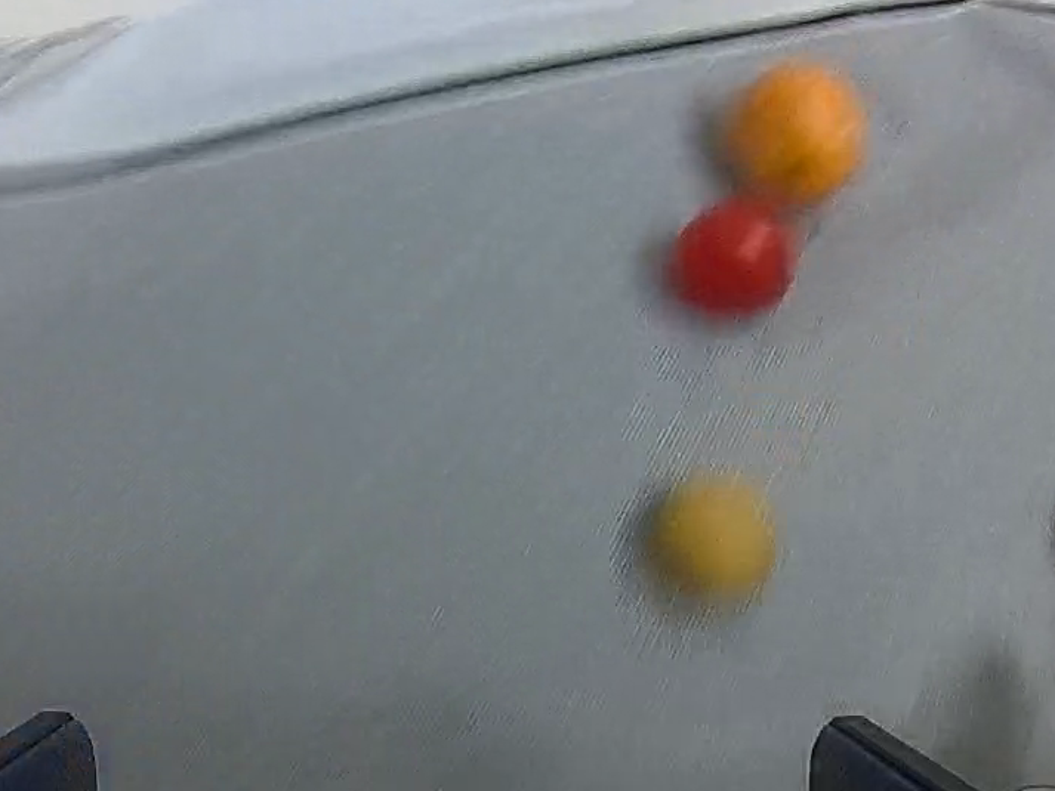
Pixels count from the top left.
the red round fruit at x=733, y=255 how wide
[centimetres]
3.0 centimeters.

What's the distance from my viewpoint to the orange at x=799, y=127, in centimetres?
26.1 centimeters.

